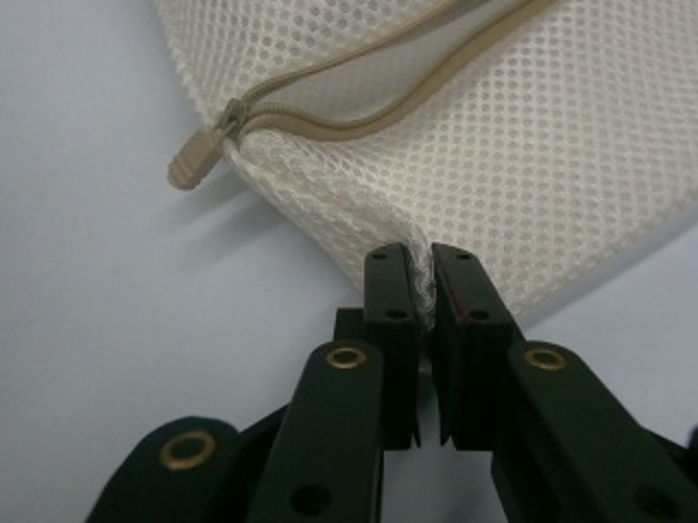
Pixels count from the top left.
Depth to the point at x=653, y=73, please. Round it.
0.14m
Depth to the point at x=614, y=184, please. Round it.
0.12m
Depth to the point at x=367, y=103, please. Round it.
0.14m
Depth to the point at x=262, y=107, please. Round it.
0.12m
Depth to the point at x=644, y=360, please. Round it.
0.11m
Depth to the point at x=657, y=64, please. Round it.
0.14m
